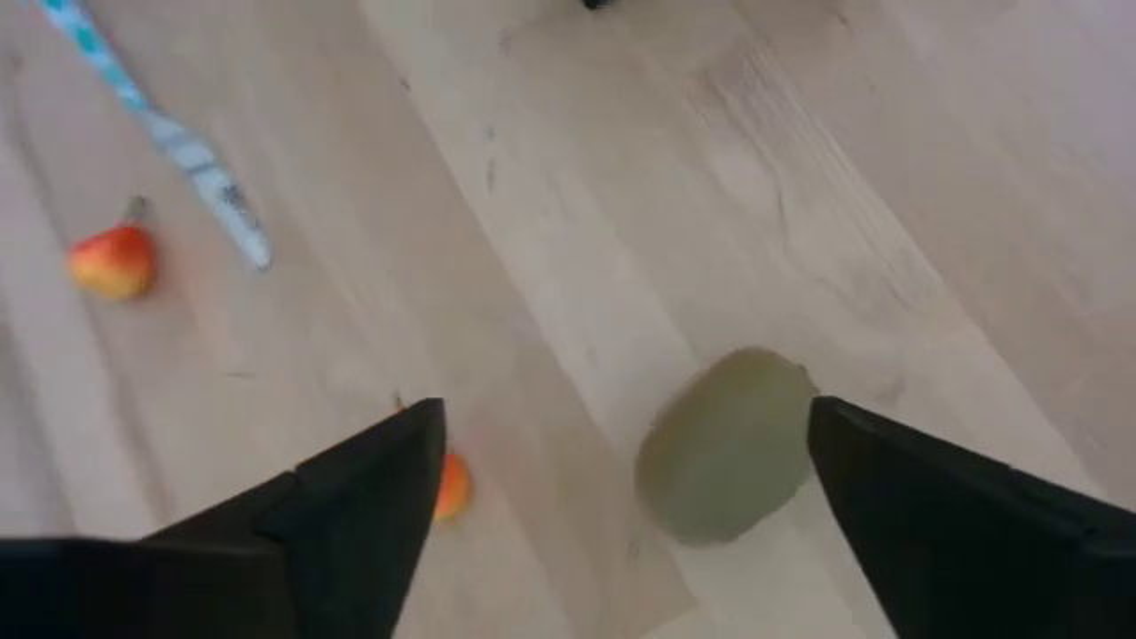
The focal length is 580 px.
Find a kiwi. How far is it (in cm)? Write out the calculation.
Location: (726, 446)
Edges: (656, 523), (807, 373)
Size in pixels = √((807 − 656)² + (523 − 373)²) = 213 px
Real size ≈ 7.0 cm
Depth = focal length × real size / size in pixels = 580 × 7.0 / 213 = 19.1 cm
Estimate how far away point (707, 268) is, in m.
0.227
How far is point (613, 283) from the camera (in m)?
0.233
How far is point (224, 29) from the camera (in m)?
0.286
